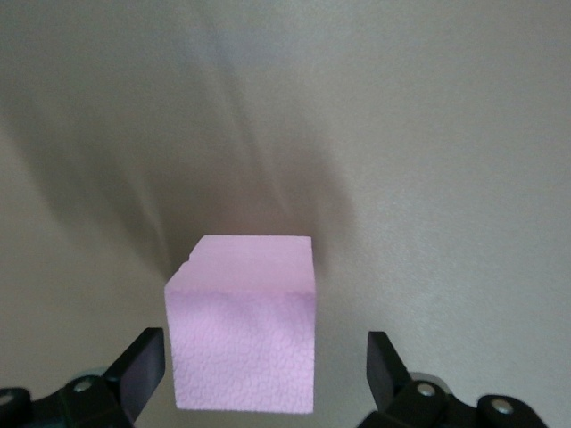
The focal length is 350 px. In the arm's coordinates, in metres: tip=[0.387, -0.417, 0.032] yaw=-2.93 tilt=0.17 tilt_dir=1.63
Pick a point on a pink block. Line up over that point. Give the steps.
Pink block: at (243, 333)
Where the gripper would land: (266, 348)
Error right in the picture: about -0.006 m
Error up in the picture: about 0.026 m
Picture right, in the arm's axes = (cos(yaw), sin(yaw)) = (cos(-2.93), sin(-2.93)) = (-0.978, -0.210)
Picture up, in the arm's axes = (-sin(yaw), cos(yaw)) = (0.210, -0.978)
Move = error right * picture right + error up * picture up = -0.006 * (-0.978, -0.210) + 0.026 * (0.210, -0.978) = (0.011, -0.024) m
Goal = tip + move = (0.387, -0.417) + (0.011, -0.024) = (0.398, -0.441) m
Length of the move = sqrt(0.011^2 + (-0.024)^2) = 0.026 m
Lined up before moving (within 0.02 m)? 0.026 >= 0.02, so no
